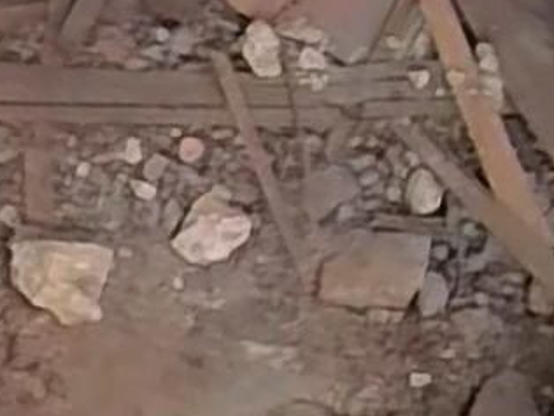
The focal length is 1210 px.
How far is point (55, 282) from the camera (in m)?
0.564
